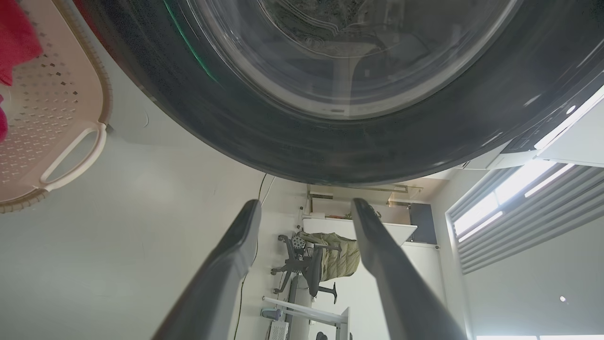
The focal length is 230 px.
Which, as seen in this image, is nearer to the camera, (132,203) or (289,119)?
(289,119)

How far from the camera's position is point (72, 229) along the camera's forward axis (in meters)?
0.392

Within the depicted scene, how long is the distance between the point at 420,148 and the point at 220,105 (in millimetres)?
257

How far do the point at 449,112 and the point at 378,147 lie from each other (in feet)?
0.301

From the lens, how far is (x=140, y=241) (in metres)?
0.570

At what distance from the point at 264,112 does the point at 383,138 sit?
16.2cm

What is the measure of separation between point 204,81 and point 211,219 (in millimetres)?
817

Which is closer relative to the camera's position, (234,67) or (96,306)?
(234,67)

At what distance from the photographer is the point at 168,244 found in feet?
2.252

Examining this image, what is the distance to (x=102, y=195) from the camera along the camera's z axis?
0.452m

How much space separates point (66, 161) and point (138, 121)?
0.126m

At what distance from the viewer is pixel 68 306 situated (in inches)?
14.99

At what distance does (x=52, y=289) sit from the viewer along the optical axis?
1.160 ft

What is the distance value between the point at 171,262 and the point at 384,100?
29.96 inches

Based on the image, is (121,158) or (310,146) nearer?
(310,146)

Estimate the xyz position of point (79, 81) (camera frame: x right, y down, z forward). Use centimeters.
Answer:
(-28.4, -11.1, 27.7)

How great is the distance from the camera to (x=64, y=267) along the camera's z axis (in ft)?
1.234

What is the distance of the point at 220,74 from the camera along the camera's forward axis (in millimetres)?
264

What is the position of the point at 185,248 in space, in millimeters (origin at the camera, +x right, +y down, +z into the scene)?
(-403, 274, 780)

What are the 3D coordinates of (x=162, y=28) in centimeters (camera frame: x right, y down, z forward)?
(-13.7, -13.6, 21.6)

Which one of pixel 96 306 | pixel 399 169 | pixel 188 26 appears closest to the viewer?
pixel 188 26

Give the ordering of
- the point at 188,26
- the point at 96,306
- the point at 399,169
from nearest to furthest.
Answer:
the point at 188,26
the point at 399,169
the point at 96,306

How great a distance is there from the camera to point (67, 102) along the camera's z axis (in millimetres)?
283
